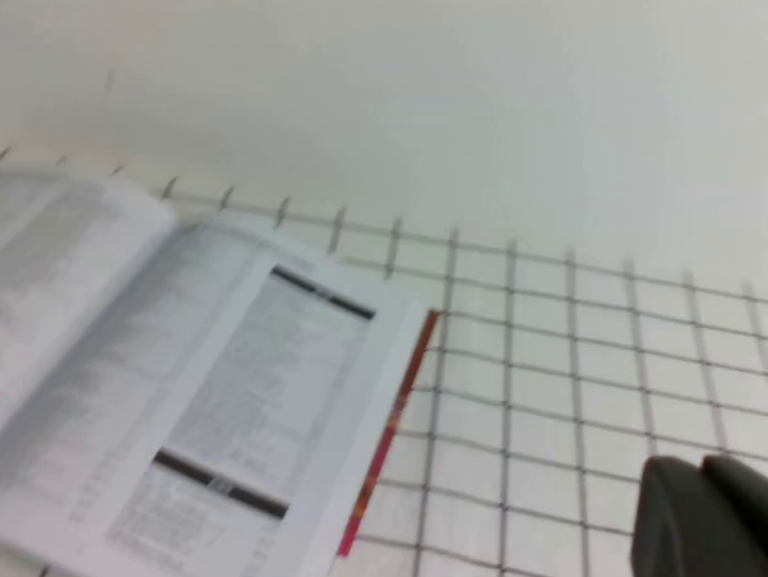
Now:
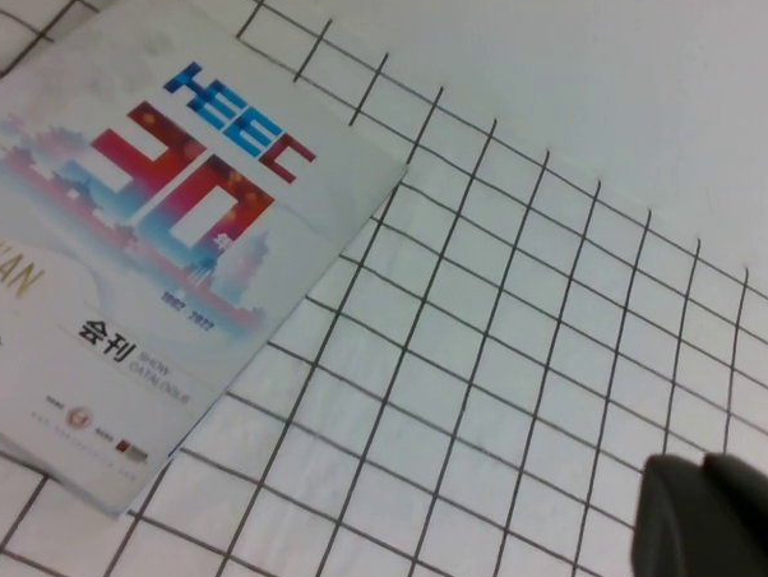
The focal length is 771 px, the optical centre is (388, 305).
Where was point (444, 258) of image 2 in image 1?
[510, 365]
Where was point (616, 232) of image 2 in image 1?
[663, 297]
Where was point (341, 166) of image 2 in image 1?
[389, 315]
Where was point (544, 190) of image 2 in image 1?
[580, 283]
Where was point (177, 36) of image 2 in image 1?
[221, 257]
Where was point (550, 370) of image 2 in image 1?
[651, 436]
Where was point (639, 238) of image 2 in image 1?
[686, 297]
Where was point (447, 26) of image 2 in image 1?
[441, 175]
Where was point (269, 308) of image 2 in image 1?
[363, 452]
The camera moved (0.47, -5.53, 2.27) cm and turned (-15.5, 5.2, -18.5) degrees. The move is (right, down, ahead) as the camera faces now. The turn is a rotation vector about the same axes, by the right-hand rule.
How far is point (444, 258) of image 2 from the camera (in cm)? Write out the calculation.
Match in image 1: (510, 365)
Lens distortion: small
With the camera's turn undone = (510, 365) rotated by (15.5, -5.2, 18.5) degrees = (449, 183)
Shift in y = 183 - 258 = -75 px
Pixels from centre = 183 - 305 = -122 px
Depth = (focal length · move down - pixels from centre · move ahead) / shift = (771 · (-5.53) - (-122) · 2.27) / (-75) = (-4263.63 - (-276.94)) / (-75) = -3986.69 / (-75) = 53.2 cm
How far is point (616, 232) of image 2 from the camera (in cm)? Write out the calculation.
Match in image 1: (663, 297)
Lens distortion: small
With the camera's turn undone = (663, 297) rotated by (15.5, -5.2, 18.5) degrees = (615, 168)
Shift in y = 168 - 232 = -64 px
Pixels from centre = 168 - 305 = -137 px
Depth = (focal length · move down - pixels from centre · move ahead) / shift = (771 · (-5.53) - (-137) · 2.27) / (-64) = (-4263.63 - (-310.99)) / (-64) = -3952.64 / (-64) = 61.8 cm
